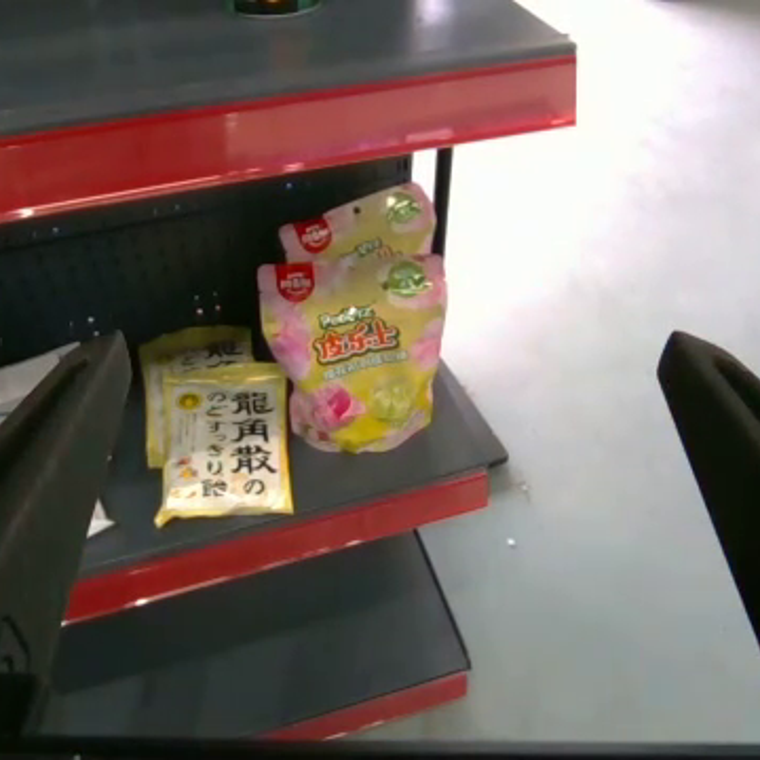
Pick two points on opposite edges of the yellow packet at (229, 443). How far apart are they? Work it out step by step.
Physical size ≈ 12.1 cm
Endpoints: (168, 447), (286, 441)
Apparent size = √((286 - 168)² + (447 - 441)²) = 118 px
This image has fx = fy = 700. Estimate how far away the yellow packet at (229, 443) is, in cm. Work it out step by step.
Depth = focal length × physical size / apparent size = 700 × 12.1 / 118 = 71.8 cm
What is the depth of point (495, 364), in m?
1.684
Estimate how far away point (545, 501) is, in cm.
141.6
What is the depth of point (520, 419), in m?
1.571
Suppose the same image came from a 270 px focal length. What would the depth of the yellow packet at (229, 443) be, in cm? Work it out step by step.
Depth = focal length × physical size / apparent size = 270 × 12.1 / 118 = 27.7 cm
